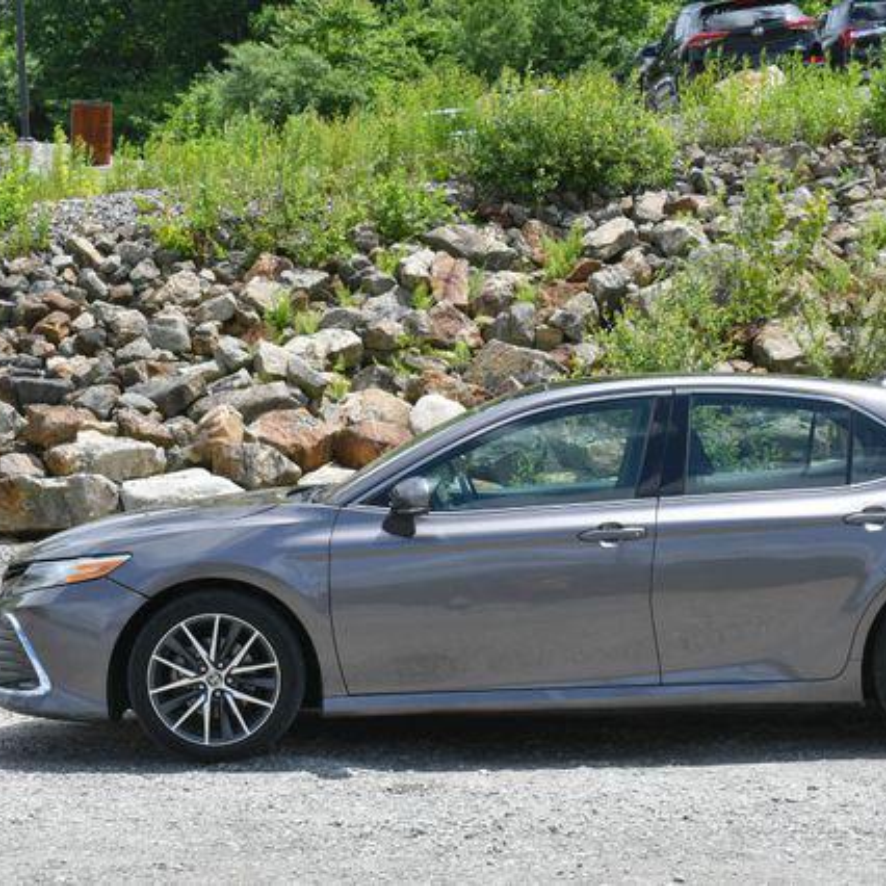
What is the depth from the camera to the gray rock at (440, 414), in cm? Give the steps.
Opposite edges: (411, 430), (462, 404)
Real span across the line of sight ≈ 38.7 cm
Span in pixels = sqrt((462 - 411)^2 + (430 - 404)^2) = 57 px
Focal length ≈ 2070 px
Distance from the camera = focal length * real span / span in pixels = 2070 * 38.7 / 57 = 1405.4 cm
